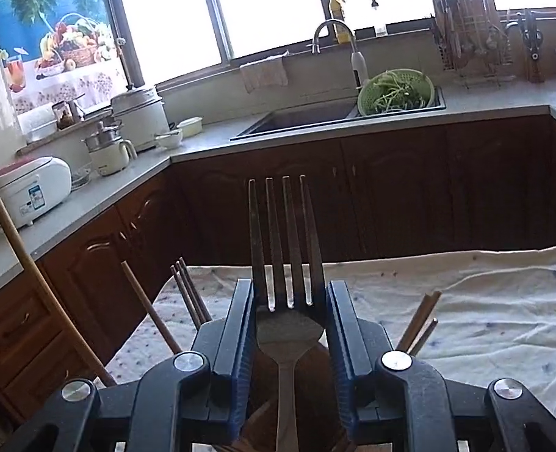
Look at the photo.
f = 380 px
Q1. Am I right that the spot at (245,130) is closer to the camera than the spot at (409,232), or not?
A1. no

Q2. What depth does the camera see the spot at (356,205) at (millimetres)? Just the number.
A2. 1319

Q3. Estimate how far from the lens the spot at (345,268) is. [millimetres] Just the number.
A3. 559

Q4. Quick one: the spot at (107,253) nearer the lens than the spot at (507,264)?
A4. no

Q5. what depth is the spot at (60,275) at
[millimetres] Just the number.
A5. 1017

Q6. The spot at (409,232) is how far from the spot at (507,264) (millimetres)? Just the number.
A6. 865

